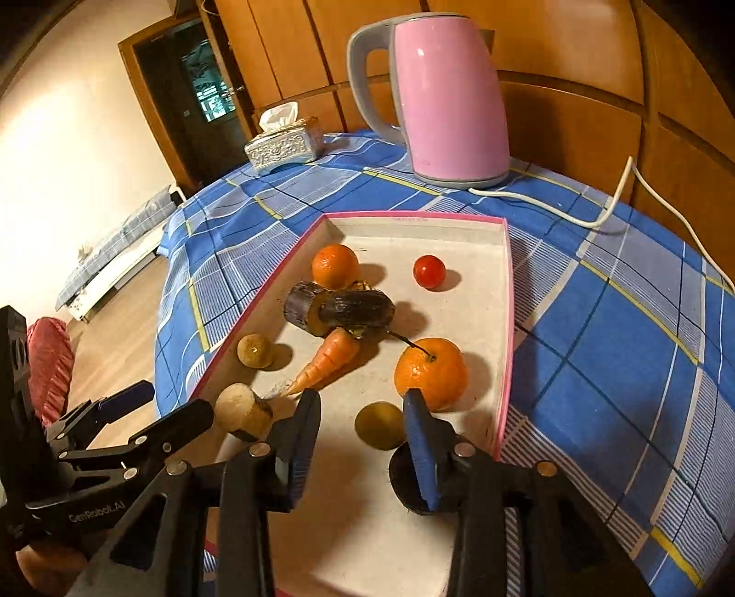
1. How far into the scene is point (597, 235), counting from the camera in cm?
21.7 cm.
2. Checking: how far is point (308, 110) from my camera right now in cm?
75.1 cm.
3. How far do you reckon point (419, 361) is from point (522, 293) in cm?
11.9 cm.
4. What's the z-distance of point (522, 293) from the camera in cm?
19.6 cm.
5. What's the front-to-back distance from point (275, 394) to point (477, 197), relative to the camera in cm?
10.8 cm.
